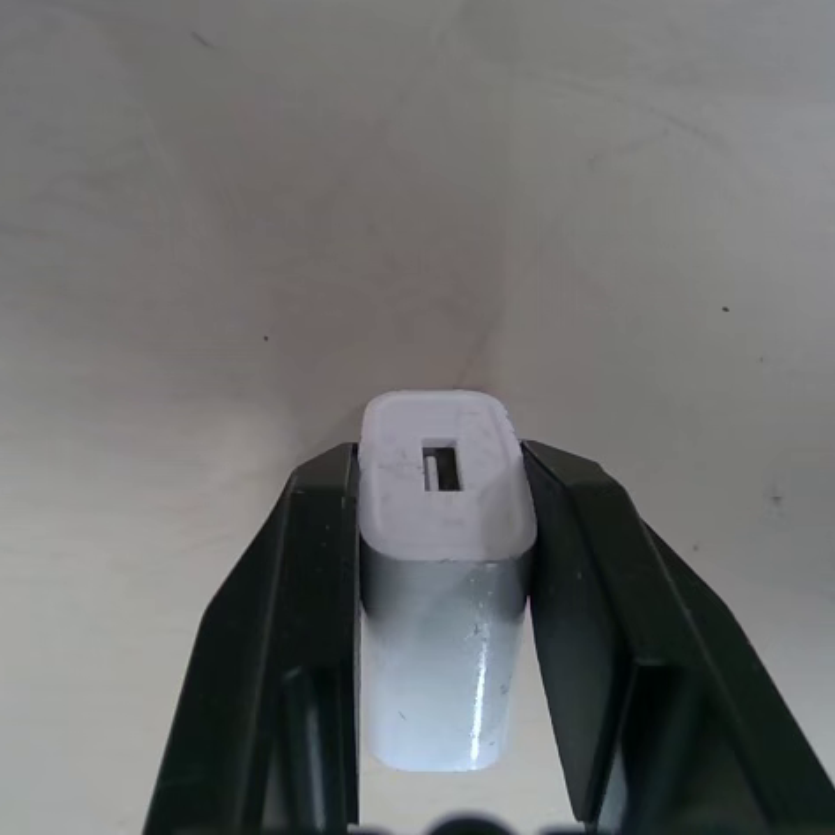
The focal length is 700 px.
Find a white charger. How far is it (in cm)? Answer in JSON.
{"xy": [450, 569], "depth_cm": 8.4}
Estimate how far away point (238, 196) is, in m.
0.09
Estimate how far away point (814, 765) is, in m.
0.06
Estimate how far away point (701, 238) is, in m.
0.10
